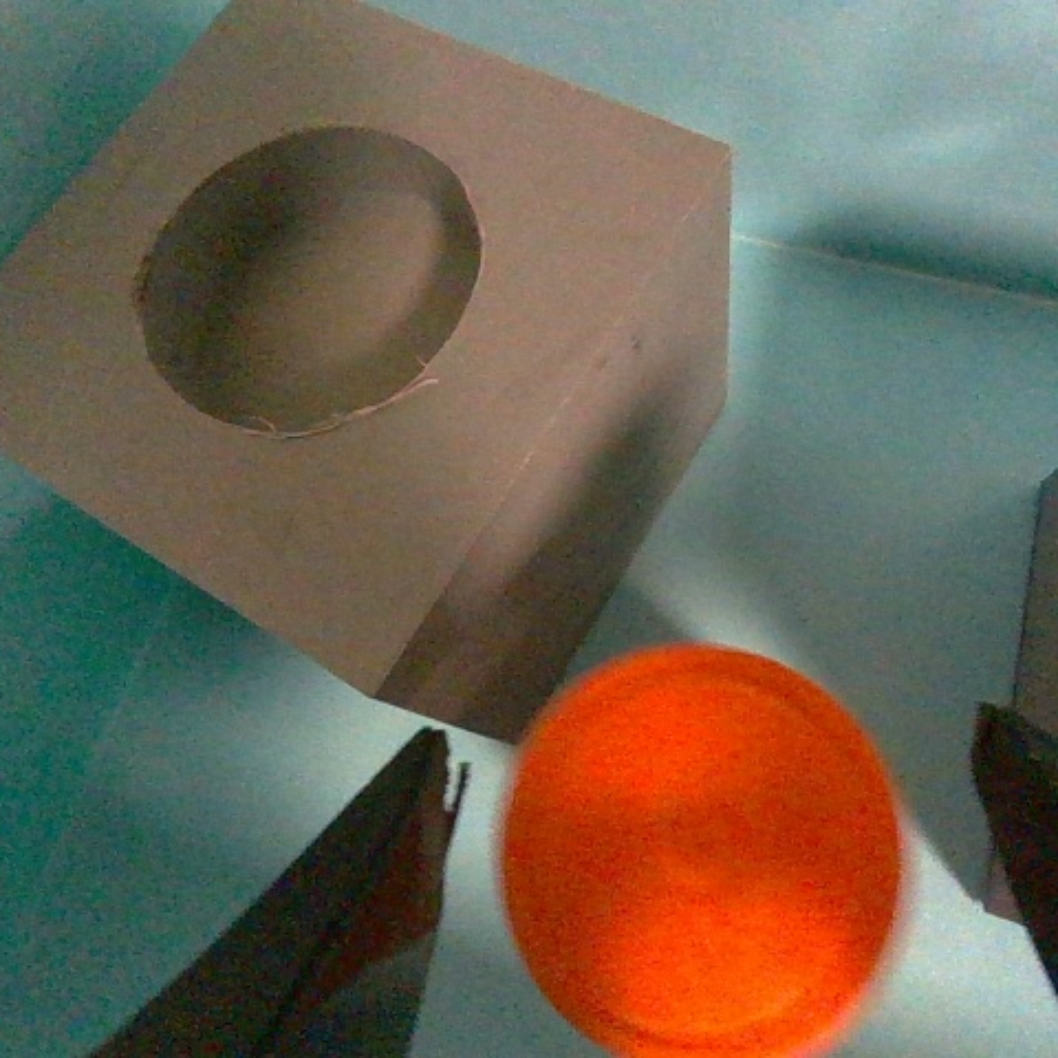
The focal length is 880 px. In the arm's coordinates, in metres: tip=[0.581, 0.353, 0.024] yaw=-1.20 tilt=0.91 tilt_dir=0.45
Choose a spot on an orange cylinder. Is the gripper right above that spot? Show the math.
Orange cylinder: pixel (695, 847)
Going straight down, the gripper lands at: (672, 739)
Gap right in the image ≈ 0.003 m
Gap up in the image ≈ -0.012 m
Image right, in the arm's axes = (cos(yaw), sin(yaw)) = (cos(-1.20), sin(-1.20)) = (0.362, -0.932)
Image up, in the arm's axes = (-sin(yaw), cos(yaw)) = (0.932, 0.362)
Move = gap right · image right + gap up · image up = 0.003 · (0.362, -0.932) + (-0.012) · (0.932, 0.362) = (-0.010, -0.007) m
Goal = tip + move = (0.581, 0.353) + (-0.010, -0.007) = (0.571, 0.346) m
Length of the move = √((-0.010)² + (-0.007)²) = 0.012 m
Lined up (within 0.02 m)? 0.012 < 0.02, so yes
